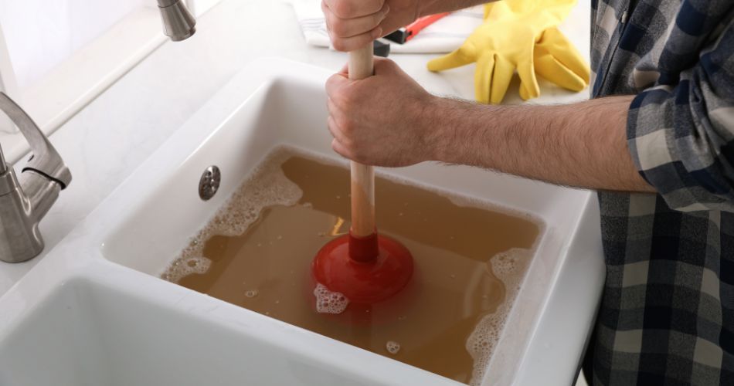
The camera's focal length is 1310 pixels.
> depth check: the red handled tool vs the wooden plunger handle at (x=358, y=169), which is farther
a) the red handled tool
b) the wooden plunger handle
a
